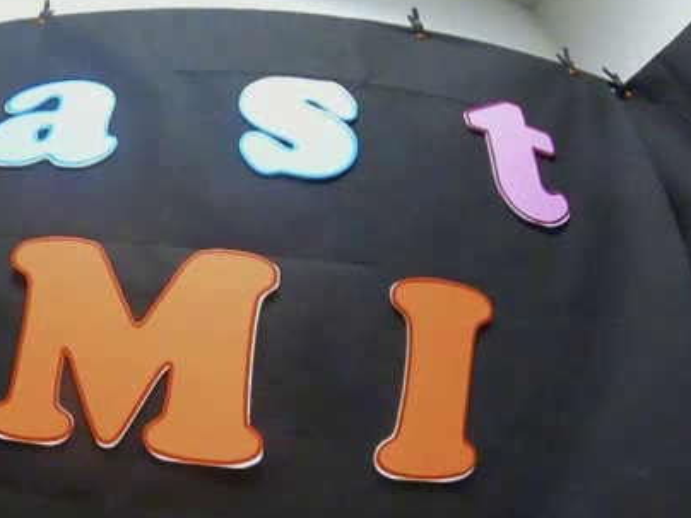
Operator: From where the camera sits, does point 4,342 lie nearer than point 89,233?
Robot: yep
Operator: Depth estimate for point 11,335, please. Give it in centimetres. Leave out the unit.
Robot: 58.2
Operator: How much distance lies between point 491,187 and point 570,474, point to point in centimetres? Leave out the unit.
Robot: 51.0
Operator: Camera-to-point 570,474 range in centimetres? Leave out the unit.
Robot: 67.4
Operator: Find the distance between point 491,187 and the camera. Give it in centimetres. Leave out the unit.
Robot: 91.5
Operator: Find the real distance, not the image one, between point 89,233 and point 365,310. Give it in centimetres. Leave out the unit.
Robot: 38.6
